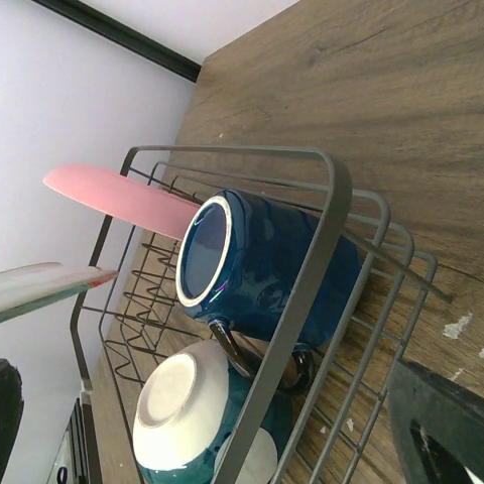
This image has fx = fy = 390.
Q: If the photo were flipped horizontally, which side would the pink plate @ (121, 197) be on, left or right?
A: right
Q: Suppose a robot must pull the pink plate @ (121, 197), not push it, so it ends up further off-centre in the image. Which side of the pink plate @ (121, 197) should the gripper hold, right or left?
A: left
